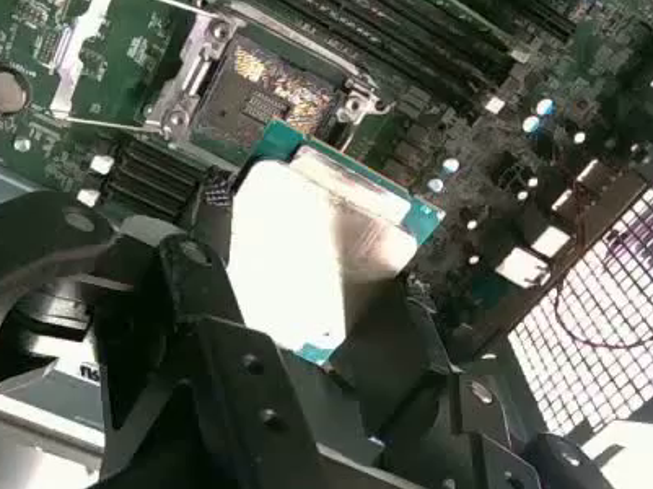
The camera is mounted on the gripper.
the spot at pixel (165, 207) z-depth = 34 cm.
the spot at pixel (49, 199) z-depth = 10 cm.
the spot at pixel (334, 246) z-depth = 15 cm.
